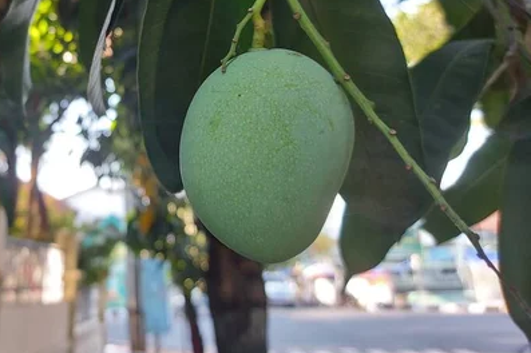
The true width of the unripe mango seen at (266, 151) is seventy-three millimetres.
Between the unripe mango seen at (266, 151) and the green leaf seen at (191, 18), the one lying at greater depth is the green leaf.
